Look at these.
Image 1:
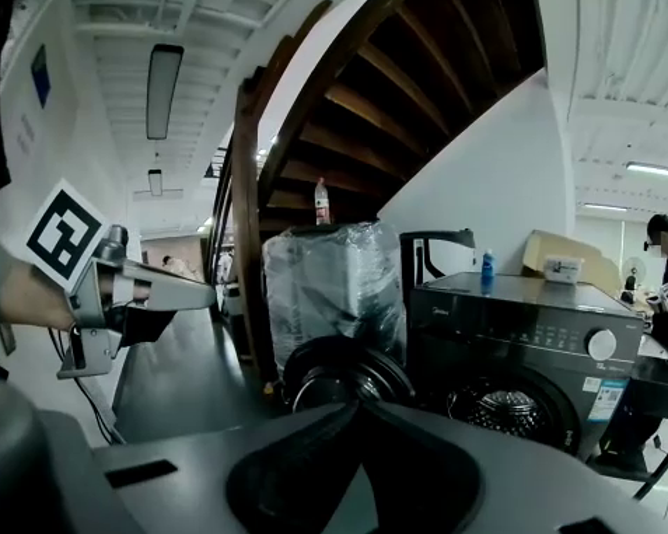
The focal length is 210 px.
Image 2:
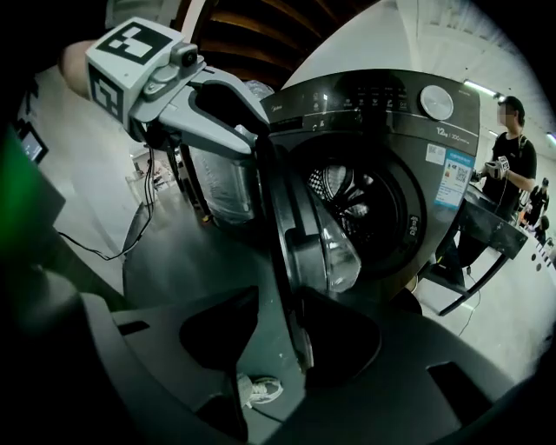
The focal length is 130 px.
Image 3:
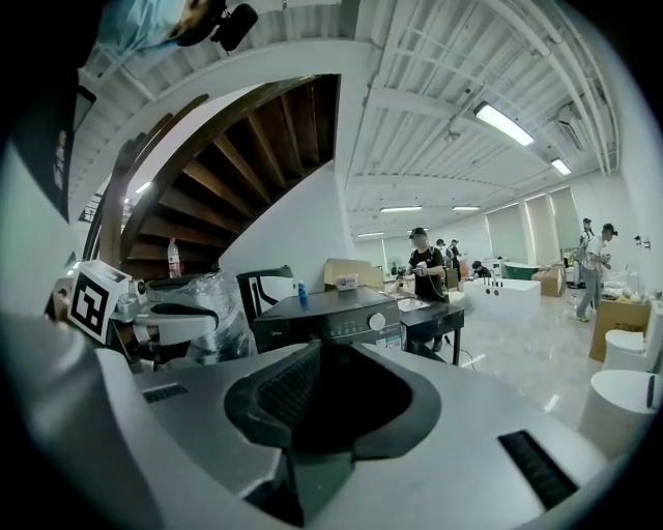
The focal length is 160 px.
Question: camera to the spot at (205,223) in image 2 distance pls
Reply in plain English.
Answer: Roughly 4.4 ft from the viewpoint.

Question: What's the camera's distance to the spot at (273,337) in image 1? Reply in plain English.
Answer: It's roughly 3.9 ft from the lens.

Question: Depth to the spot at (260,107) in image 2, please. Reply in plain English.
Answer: 0.4 ft, roughly.

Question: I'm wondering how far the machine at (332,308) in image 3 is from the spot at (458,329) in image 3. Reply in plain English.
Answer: Around 3.7 ft.

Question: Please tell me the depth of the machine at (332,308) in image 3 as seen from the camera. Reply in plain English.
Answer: 2.0 ft.

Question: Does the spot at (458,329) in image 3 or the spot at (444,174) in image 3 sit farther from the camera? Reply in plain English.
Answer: My answer is the spot at (444,174) in image 3.

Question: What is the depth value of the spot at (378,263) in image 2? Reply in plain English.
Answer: Depth: 1.2 ft.

